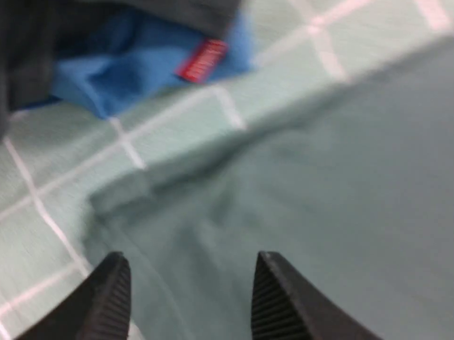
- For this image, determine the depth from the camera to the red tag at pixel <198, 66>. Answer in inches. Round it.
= 7
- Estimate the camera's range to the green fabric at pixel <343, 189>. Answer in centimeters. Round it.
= 19
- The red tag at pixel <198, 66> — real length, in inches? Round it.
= 1
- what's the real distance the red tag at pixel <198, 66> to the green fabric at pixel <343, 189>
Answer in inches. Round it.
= 3
